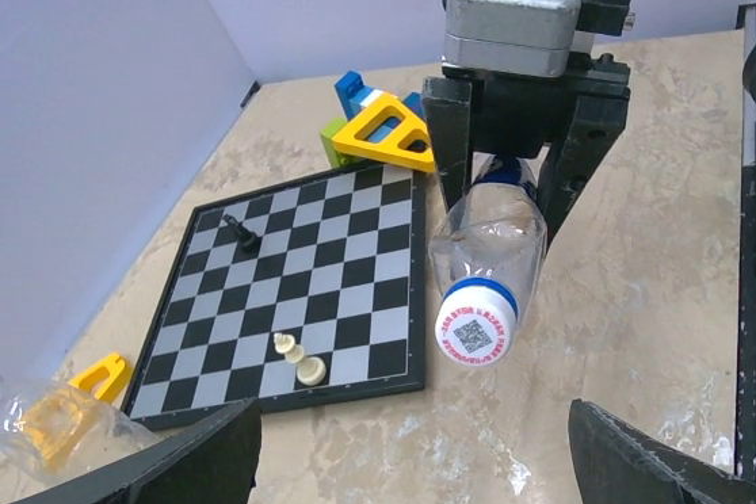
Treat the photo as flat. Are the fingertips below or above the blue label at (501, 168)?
In the photo, the fingertips are below the blue label at (501, 168).
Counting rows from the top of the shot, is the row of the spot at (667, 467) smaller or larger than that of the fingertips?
The row number is larger for the spot at (667, 467).
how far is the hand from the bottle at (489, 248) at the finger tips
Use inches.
The fingertips are 3.9 inches from the bottle at (489, 248).
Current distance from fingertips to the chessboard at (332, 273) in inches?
About 16.1 inches straight-line.
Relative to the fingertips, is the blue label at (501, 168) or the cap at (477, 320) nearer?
The cap sits closer.
